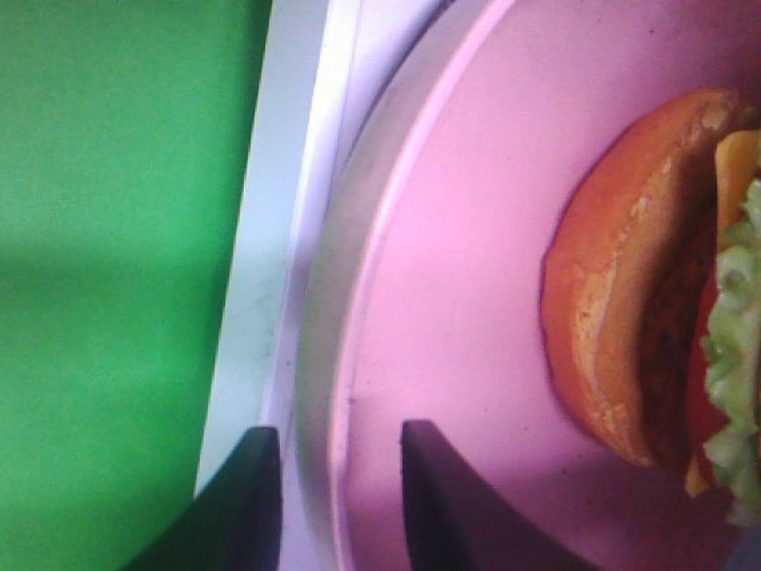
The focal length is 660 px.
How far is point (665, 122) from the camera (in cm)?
17.6
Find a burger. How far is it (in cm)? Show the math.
Location: (635, 280)
Opposite edges: (650, 112), (650, 464)
Span in the image = 464 - 112 = 352 px
Real span ~ 9.6 cm
Depth = focal length * real span / span in the image = 660 * 9.6 / 352 = 18.0 cm
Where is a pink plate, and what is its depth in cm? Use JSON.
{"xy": [441, 267], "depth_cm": 16.3}
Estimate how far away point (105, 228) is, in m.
0.173
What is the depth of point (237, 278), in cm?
16.7
